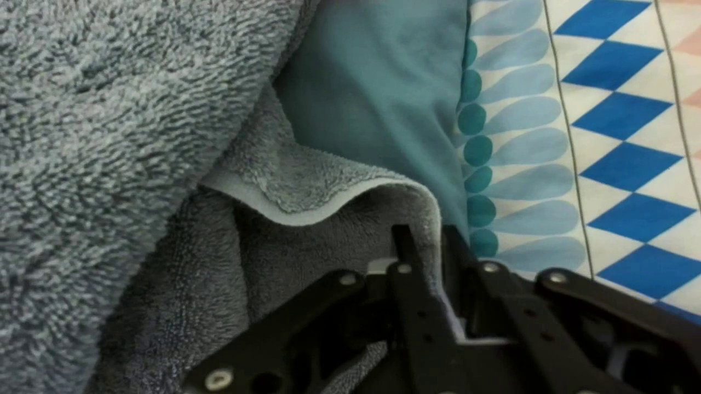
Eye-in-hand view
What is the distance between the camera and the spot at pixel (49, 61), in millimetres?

124 mm

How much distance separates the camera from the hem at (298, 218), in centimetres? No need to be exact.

15 cm

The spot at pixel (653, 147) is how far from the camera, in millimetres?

186 mm

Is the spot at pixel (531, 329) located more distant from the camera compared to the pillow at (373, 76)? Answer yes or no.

no

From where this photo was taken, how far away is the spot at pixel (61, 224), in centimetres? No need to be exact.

10 cm

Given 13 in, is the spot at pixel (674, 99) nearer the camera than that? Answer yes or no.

yes

